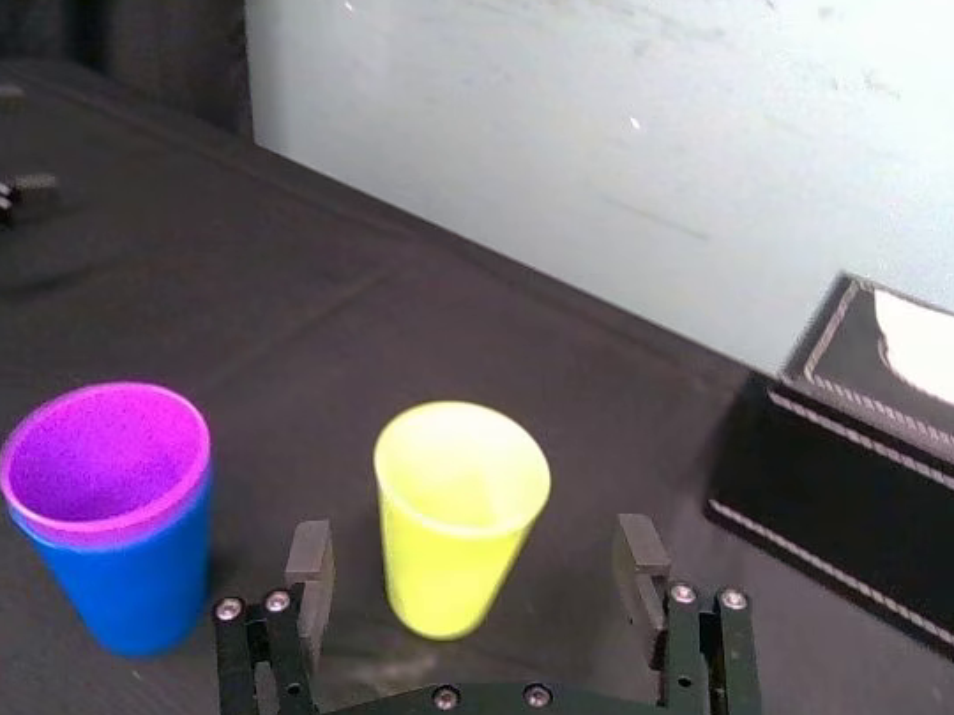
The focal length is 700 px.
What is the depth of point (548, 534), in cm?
33.8
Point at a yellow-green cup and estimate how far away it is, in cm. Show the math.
Location: (463, 475)
Edge pixels: (455, 402), (477, 624)
Apparent span = √((477 - 455)² + (624 - 402)²) = 223 px
Real span ≈ 9.1 cm
Distance from the camera = focal length · real span / apparent span = 700 · 9.1 / 223 = 28.6 cm
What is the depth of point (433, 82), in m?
0.841
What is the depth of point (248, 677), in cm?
14.2
